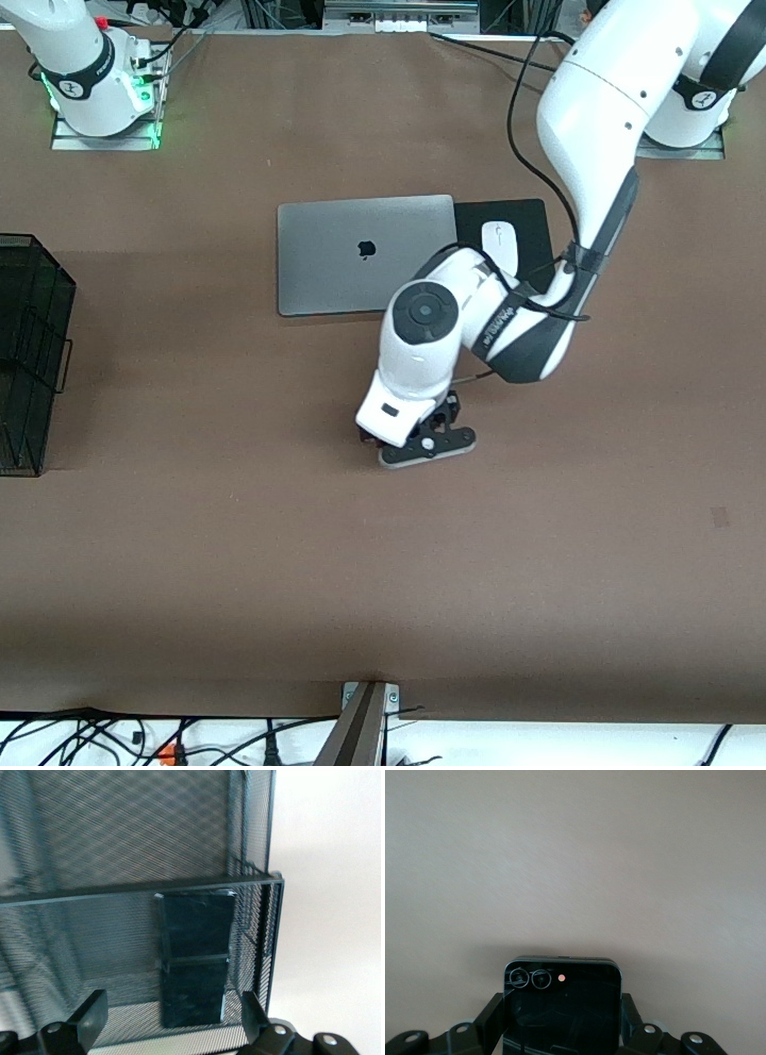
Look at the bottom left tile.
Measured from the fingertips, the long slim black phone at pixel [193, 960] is 62 millimetres away.
